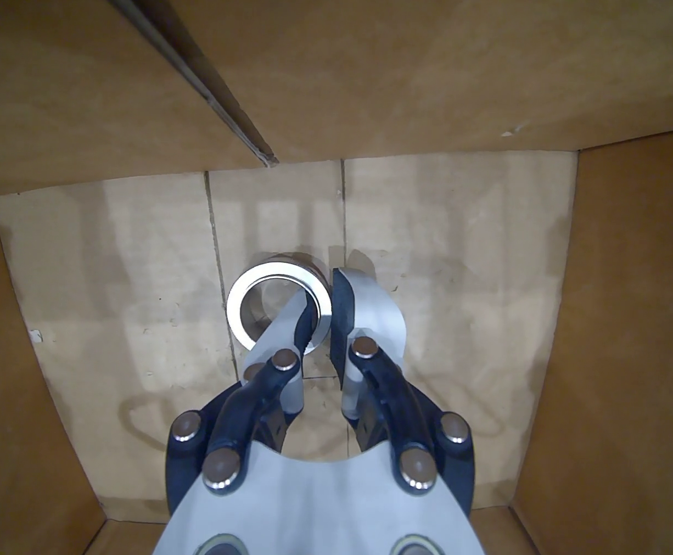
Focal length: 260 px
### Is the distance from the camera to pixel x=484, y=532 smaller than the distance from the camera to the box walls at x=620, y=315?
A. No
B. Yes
A

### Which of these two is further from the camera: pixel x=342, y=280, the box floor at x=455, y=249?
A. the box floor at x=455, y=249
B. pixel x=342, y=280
A

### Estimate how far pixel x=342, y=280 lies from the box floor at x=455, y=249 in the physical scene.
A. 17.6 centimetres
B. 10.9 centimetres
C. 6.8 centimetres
C

